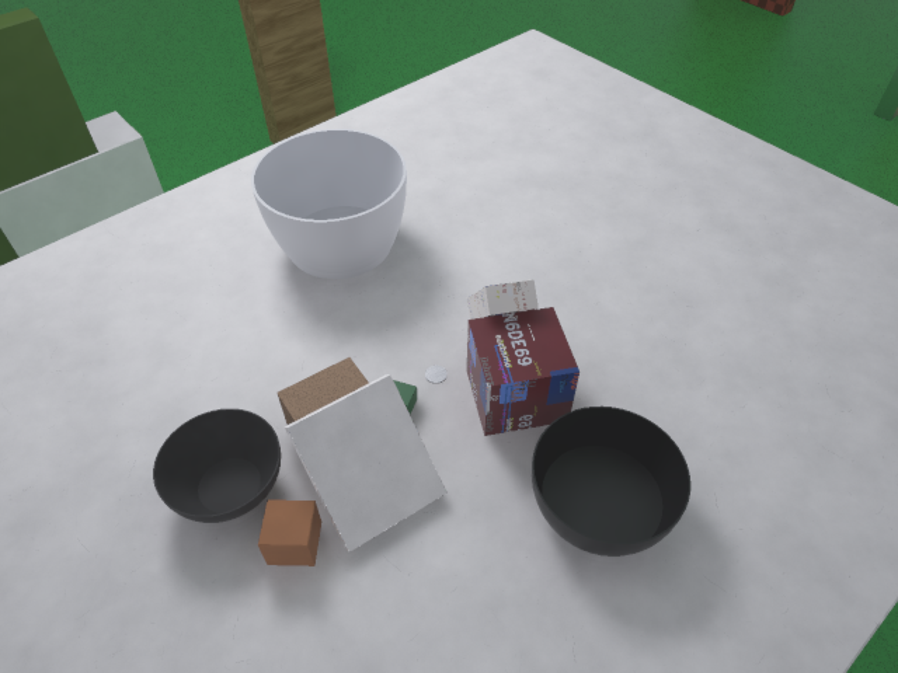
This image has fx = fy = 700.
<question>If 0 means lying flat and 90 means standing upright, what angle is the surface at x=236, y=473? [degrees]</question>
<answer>0 degrees</answer>
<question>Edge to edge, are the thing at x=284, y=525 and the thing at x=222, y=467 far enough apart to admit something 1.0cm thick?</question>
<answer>nope</answer>
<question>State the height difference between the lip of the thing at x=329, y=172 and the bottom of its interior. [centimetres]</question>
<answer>10.6cm</answer>
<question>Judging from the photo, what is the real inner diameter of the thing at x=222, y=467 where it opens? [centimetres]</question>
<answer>11.3cm</answer>
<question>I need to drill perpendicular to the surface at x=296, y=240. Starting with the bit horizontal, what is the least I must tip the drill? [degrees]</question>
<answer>8 degrees</answer>
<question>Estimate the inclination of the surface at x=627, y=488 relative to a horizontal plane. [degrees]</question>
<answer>0 degrees</answer>
